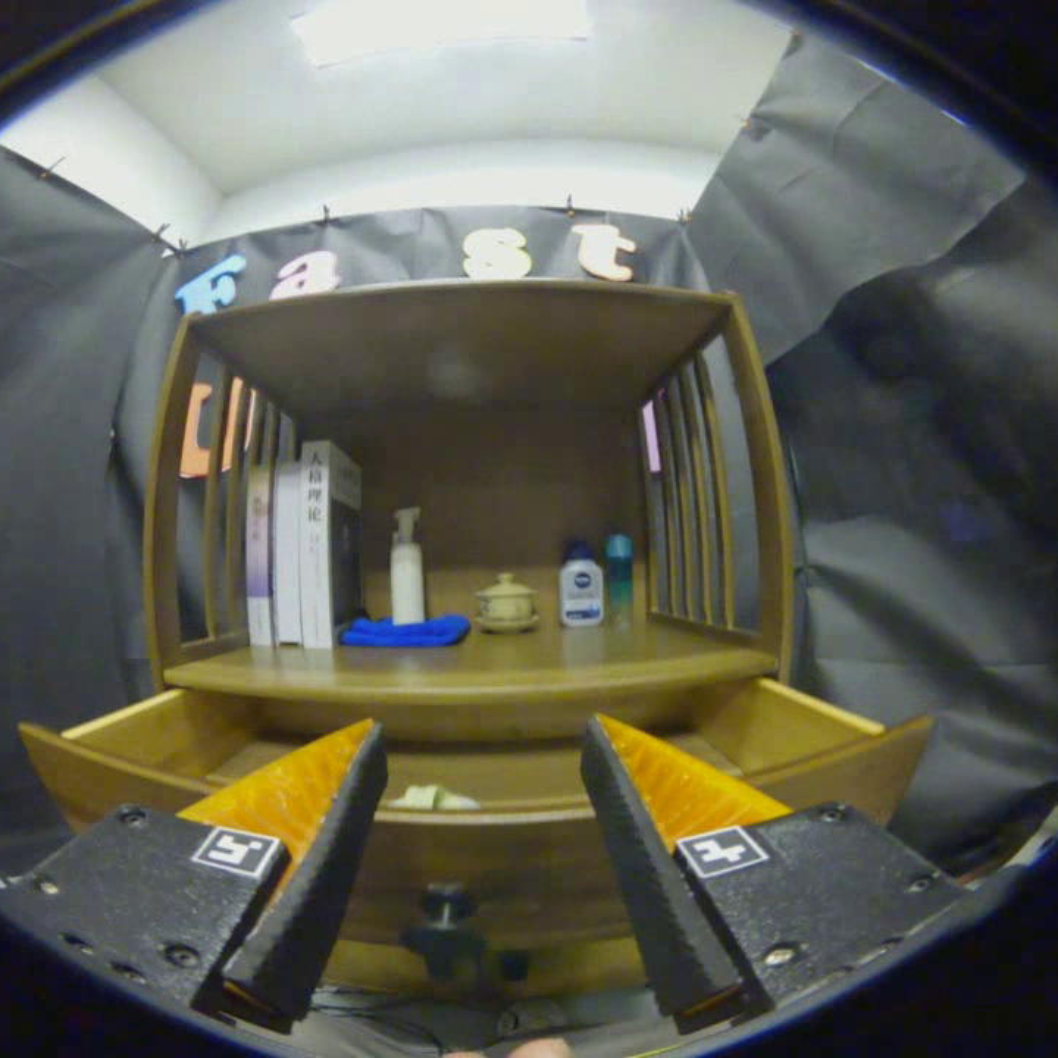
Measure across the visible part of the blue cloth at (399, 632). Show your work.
Real size ≈ 15.1 cm
Edge pixels: (341, 634), (469, 630)
Apparent size = √((469 − 341)² + (634 − 630)²) = 128 px
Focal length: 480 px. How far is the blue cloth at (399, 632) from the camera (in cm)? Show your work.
Depth = focal length × real size / apparent size = 480 × 15.1 / 128 = 56.6 cm
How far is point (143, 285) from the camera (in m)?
0.999
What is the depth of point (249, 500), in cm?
51.3
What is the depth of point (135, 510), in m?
1.040
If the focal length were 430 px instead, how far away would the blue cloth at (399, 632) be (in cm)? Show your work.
Depth = focal length × real size / apparent size = 430 × 15.1 / 128 = 50.7 cm
